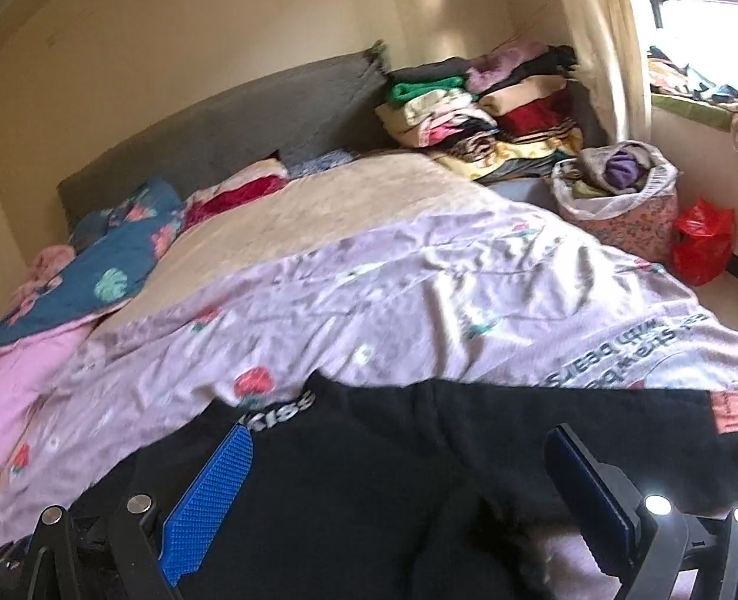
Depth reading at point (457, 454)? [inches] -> Around 9.7 in.
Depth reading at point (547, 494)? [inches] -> Around 7.7 in.
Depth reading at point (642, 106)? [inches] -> Around 42.1 in.
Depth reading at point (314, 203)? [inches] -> Around 45.1 in.
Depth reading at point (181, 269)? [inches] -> Around 38.5 in.
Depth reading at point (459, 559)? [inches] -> Around 7.0 in.
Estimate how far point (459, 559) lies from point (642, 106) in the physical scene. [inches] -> Around 69.3 in.
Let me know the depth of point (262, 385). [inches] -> Around 15.9 in.
